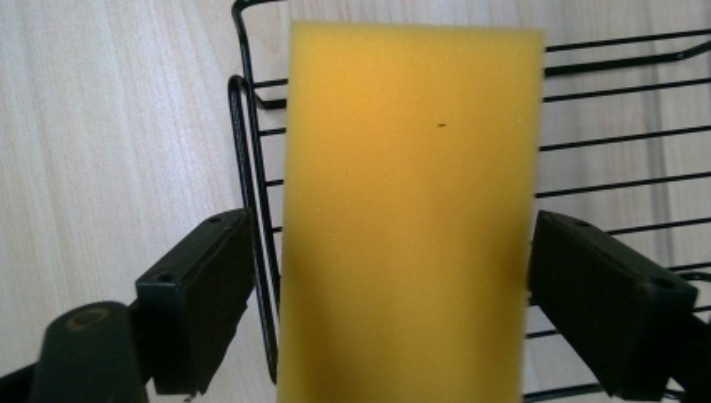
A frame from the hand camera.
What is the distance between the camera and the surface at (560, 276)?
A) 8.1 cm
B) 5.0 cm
A) 8.1 cm
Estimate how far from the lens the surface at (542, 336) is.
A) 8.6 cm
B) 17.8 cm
B) 17.8 cm
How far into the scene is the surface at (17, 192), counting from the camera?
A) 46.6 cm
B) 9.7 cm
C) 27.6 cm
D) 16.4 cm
D) 16.4 cm
